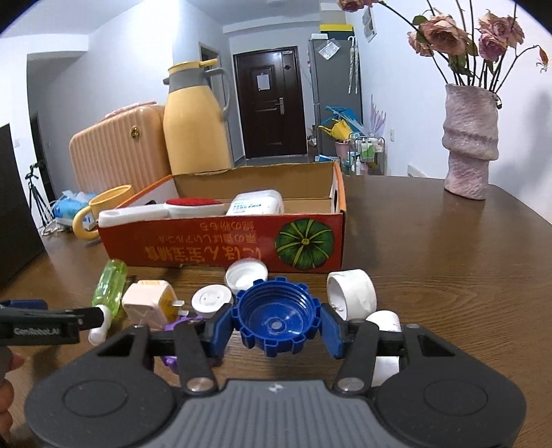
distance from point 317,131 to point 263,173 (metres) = 2.72
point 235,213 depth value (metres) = 0.29
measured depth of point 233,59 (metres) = 3.65
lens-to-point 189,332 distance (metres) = 0.09
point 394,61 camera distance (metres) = 1.22
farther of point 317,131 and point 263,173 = point 317,131
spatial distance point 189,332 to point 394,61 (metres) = 1.87
